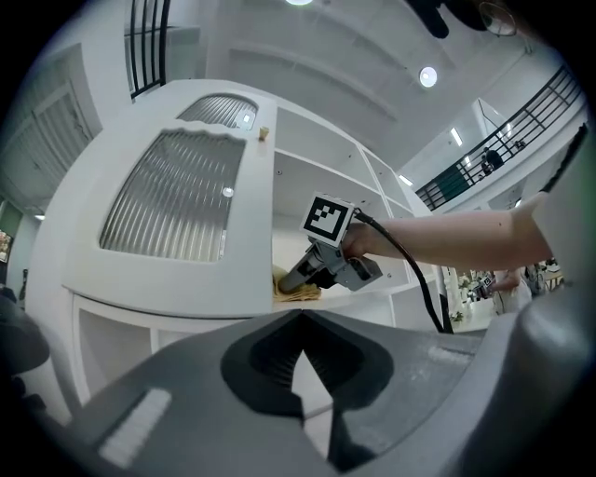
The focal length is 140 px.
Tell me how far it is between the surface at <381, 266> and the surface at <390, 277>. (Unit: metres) About 0.046 m.
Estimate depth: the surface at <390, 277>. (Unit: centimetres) 38.4 cm from the camera.
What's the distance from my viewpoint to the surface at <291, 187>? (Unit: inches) Roughly 15.4 in.
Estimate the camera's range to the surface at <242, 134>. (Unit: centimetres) Depth: 23.5 cm.
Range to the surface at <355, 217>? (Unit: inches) 8.3 in, roughly.
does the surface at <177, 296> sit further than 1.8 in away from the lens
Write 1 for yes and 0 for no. 1
